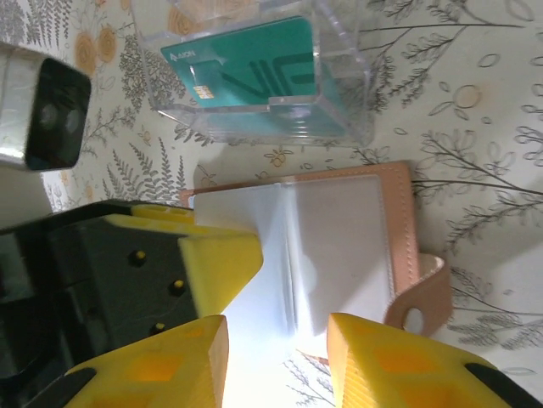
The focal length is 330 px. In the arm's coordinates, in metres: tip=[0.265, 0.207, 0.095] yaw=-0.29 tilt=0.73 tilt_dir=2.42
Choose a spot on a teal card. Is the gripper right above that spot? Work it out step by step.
Teal card: pixel (254, 72)
Going straight down, the gripper lands at: (379, 260)
Gap right in the image ≈ -0.048 m
Gap up in the image ≈ 0.084 m
Image right, in the arm's axes = (cos(yaw), sin(yaw)) = (cos(-0.29), sin(-0.29)) = (0.958, -0.286)
Image up, in the arm's axes = (-sin(yaw), cos(yaw)) = (0.286, 0.958)
Move = gap right · image right + gap up · image up = -0.048 · (0.958, -0.286) + 0.084 · (0.286, 0.958) = (-0.022, 0.094) m
Target = tip + move = (0.265, 0.207) + (-0.022, 0.094) = (0.243, 0.301) m
Distance to move = √((-0.022)² + 0.094²) = 0.097 m
Lined up (within 0.02 m)? 0.097 ≥ 0.02, so no
